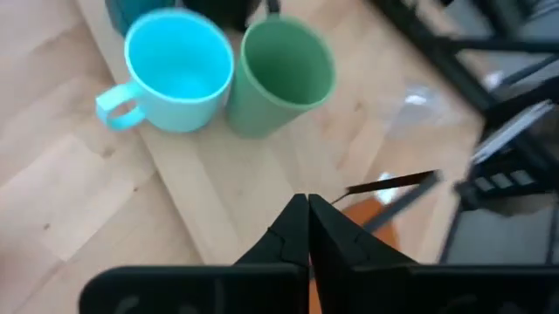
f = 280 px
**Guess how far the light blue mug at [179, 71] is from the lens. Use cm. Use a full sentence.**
Measured from the camera, the light blue mug at [179, 71] is 30.6 centimeters away.

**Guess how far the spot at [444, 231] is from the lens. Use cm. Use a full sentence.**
Measured from the camera, the spot at [444, 231] is 48.3 centimeters away.

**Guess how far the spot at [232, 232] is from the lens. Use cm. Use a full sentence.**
Measured from the camera, the spot at [232, 232] is 30.5 centimeters away.

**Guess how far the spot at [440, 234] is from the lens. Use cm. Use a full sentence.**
Measured from the camera, the spot at [440, 234] is 47.8 centimeters away.

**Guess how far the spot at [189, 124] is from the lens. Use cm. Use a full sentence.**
Measured from the camera, the spot at [189, 124] is 27.4 centimeters away.

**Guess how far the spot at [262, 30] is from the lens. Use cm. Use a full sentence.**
Measured from the camera, the spot at [262, 30] is 24.4 centimeters away.

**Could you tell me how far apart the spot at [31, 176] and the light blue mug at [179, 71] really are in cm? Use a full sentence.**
The estimated distance from the light blue mug at [179, 71] to the spot at [31, 176] is 18.4 centimeters.

